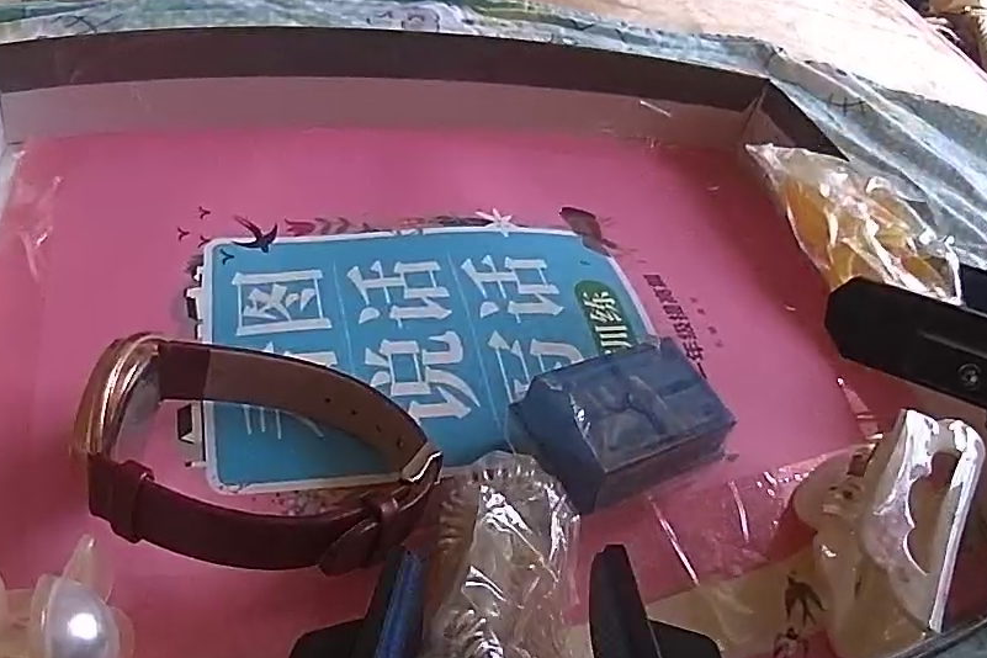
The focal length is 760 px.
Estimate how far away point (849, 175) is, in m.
0.189
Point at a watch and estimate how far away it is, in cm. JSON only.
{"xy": [149, 369], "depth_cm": 13.8}
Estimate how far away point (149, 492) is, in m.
0.121
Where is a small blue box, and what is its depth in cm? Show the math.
Position in the image: (629, 419)
Opposite edges: (591, 359), (649, 486)
Size in pixels = √((649 − 591)² + (486 − 359)²) = 140 px
True size ≈ 3.1 cm
Depth = focal length × true size ÷ size in pixels = 760 × 3.1 ÷ 140 = 16.8 cm
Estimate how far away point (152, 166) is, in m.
0.214
